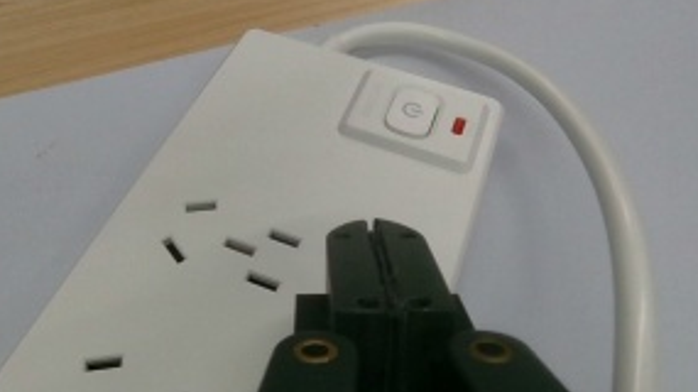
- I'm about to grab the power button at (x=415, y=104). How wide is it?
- 1.3 centimetres
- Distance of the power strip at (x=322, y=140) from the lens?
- 14.9 centimetres
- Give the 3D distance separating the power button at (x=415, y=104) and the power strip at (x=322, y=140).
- 3.0 centimetres
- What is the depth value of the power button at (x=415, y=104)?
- 15.4 centimetres
